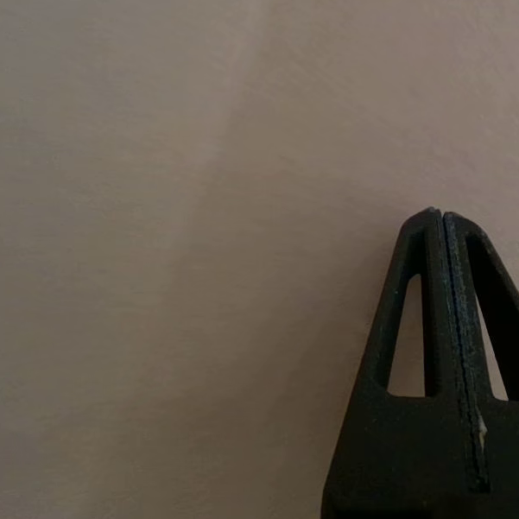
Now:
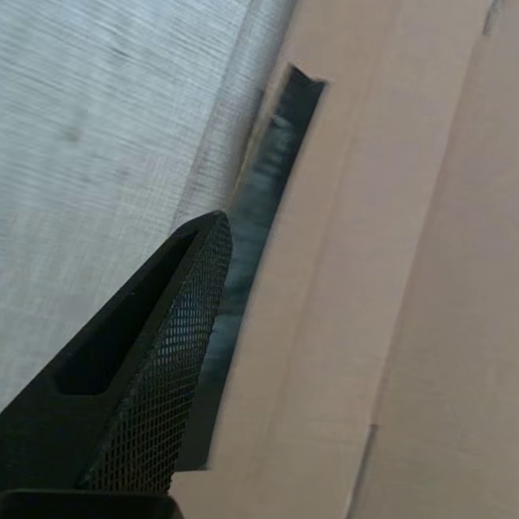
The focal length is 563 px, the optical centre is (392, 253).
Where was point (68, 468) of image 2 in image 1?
on the gripper
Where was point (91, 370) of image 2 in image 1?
on the gripper
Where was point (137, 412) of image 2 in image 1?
on the gripper
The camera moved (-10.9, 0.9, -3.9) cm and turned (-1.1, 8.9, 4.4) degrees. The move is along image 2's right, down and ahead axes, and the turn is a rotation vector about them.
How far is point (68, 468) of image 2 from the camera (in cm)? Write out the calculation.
Match in image 1: it moves with the camera, so can't triangulate
Depth by eye ~ 6.1 cm
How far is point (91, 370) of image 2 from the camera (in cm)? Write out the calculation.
Match in image 1: it moves with the camera, so can't triangulate
Depth by eye ~ 7.9 cm
